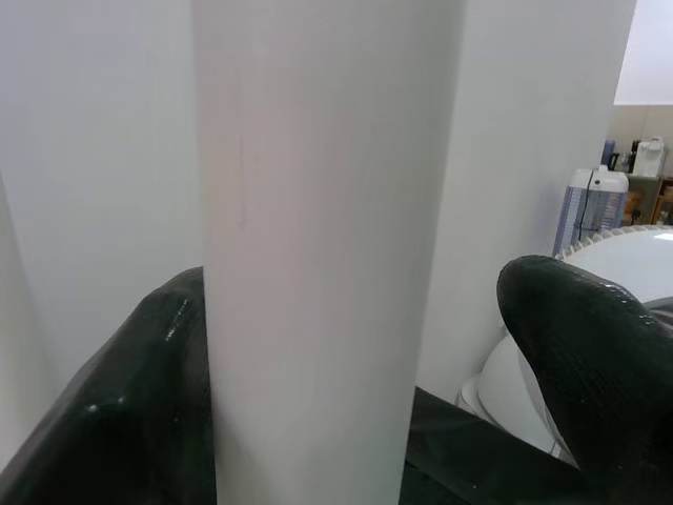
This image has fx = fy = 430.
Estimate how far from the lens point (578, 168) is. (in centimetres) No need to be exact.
roughly 89 cm
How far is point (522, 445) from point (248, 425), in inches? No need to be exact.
roughly 2 in
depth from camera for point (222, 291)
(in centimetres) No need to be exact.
roughly 6 cm
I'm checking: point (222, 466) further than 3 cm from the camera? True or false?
true
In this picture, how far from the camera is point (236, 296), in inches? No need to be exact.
roughly 2 in
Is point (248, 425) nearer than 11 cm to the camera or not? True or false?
true
